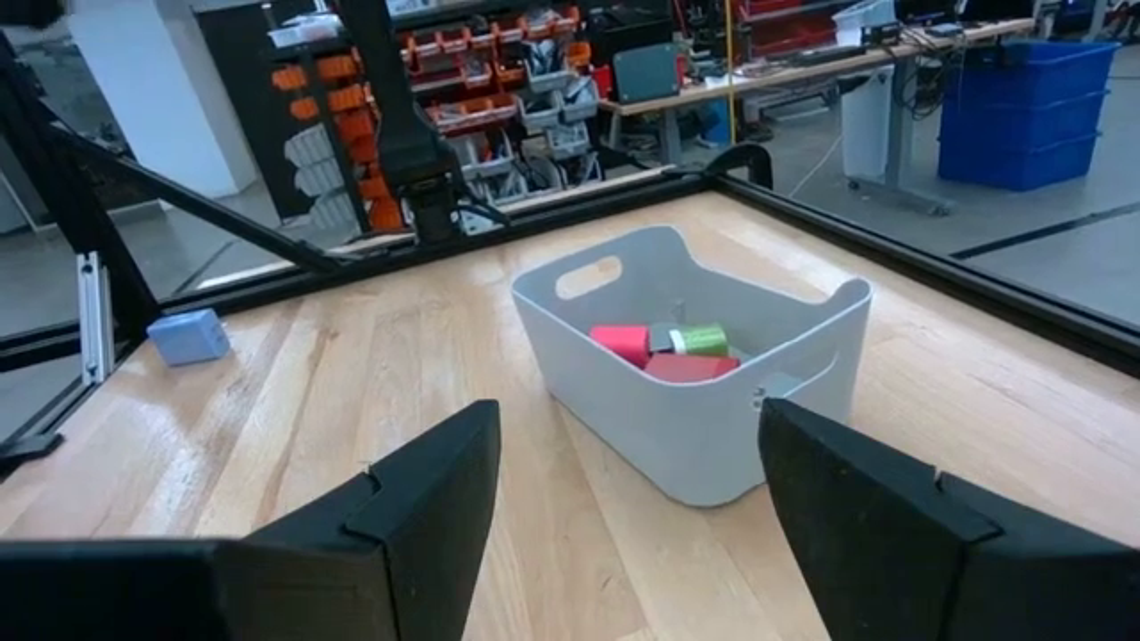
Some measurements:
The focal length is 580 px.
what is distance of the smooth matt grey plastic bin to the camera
Around 0.258 metres
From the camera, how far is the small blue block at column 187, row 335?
Around 0.566 metres
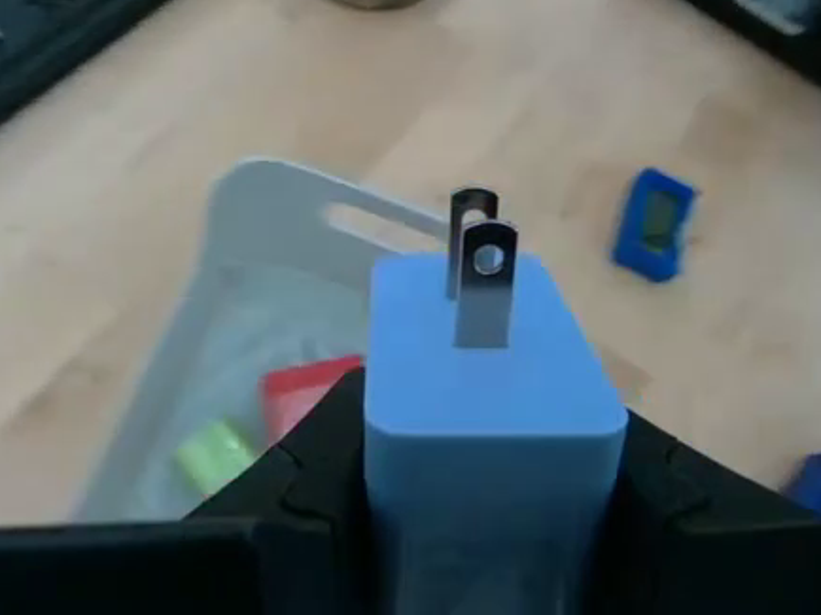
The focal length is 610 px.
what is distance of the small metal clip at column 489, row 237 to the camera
Around 0.075 metres
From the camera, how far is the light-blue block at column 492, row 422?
Around 0.064 metres
